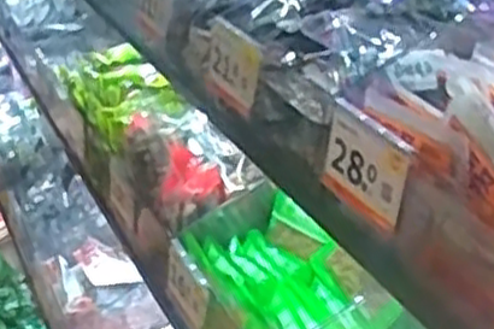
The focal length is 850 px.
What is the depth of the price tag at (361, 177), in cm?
60.1
